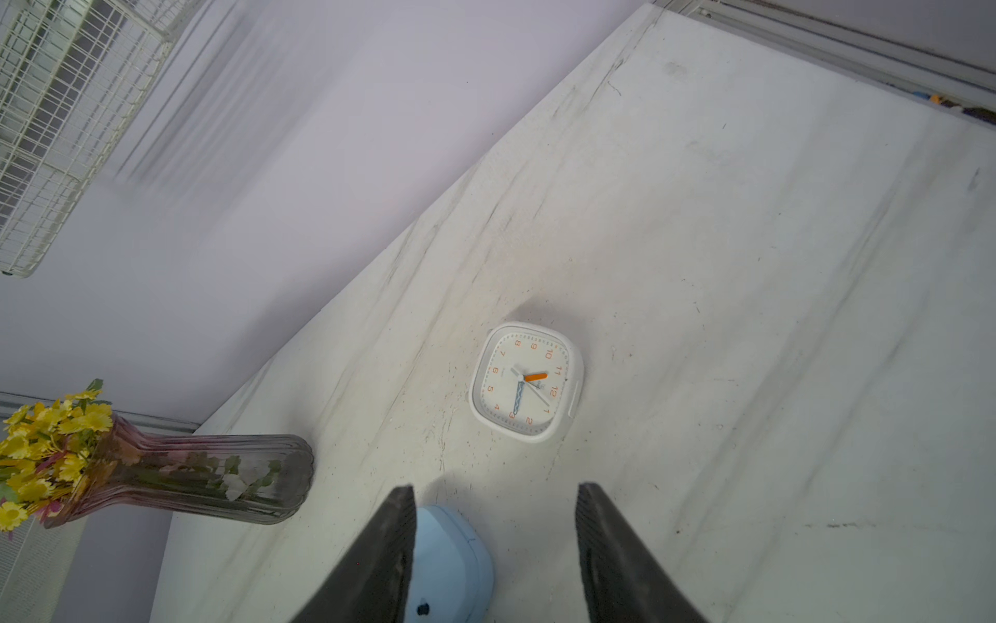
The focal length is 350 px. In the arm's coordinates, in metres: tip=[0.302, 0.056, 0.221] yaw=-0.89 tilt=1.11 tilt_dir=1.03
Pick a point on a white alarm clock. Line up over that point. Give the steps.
White alarm clock: at (525, 383)
Spot straight below the gripper: (664, 518)
Gap right in the image ≈ -0.085 m
Gap up in the image ≈ 0.094 m
Image right, in the arm's axes = (cos(yaw), sin(yaw)) = (cos(-0.89), sin(-0.89)) = (0.629, -0.777)
Image up, in the arm's axes = (-sin(yaw), cos(yaw)) = (0.777, 0.629)
Move = gap right × image right + gap up × image up = -0.085 × (0.629, -0.777) + 0.094 × (0.777, 0.629) = (0.020, 0.125) m
Goal = tip + move = (0.302, 0.056) + (0.020, 0.125) = (0.322, 0.181) m
Distance to move = √(0.020² + 0.125²) = 0.127 m
Lined up to begin with (within 0.02 m)? 0.127 ≥ 0.02, so no
